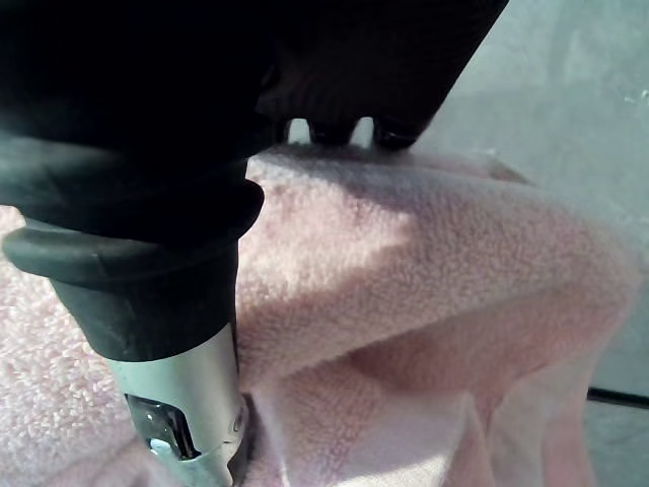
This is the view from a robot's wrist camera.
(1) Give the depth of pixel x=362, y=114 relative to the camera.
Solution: 7.2cm
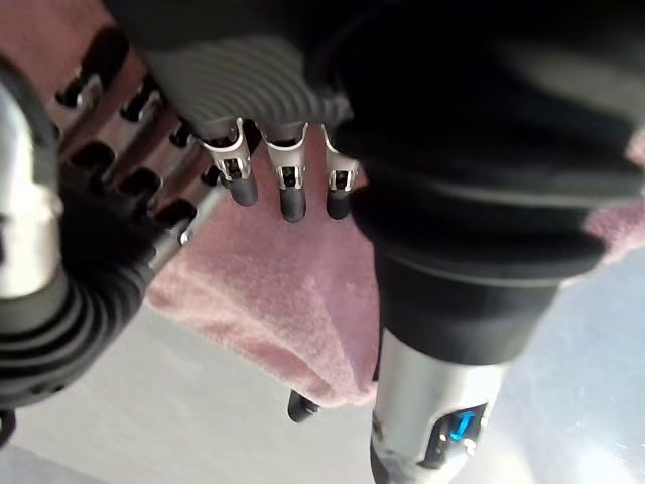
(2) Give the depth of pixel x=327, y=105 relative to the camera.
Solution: 7.0cm
